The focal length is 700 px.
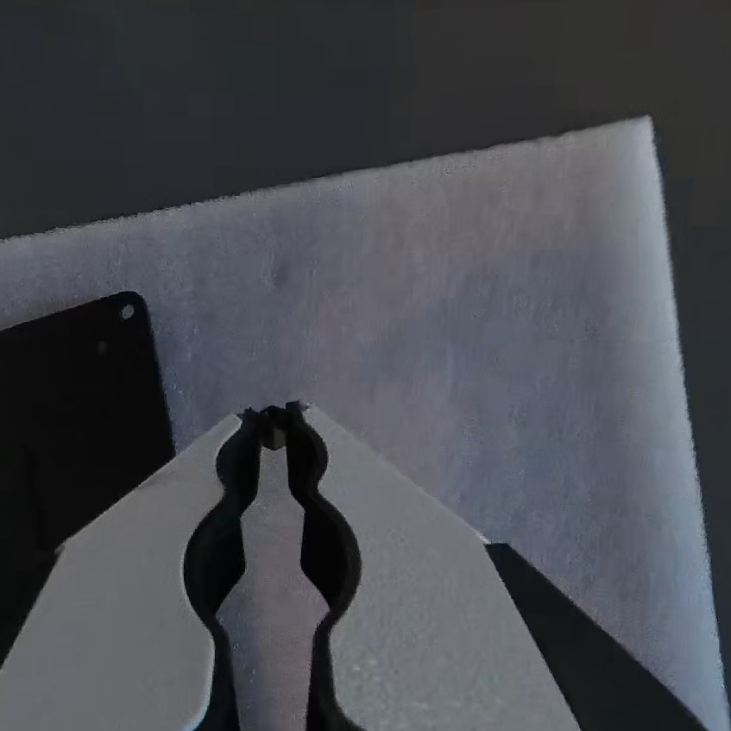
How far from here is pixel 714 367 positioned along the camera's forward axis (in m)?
0.17

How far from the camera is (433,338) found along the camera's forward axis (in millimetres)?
171

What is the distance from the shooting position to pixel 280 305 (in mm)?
178

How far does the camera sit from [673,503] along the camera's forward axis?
0.15 meters

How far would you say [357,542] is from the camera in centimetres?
9.4

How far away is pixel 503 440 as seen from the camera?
0.16 m

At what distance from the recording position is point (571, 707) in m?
0.07
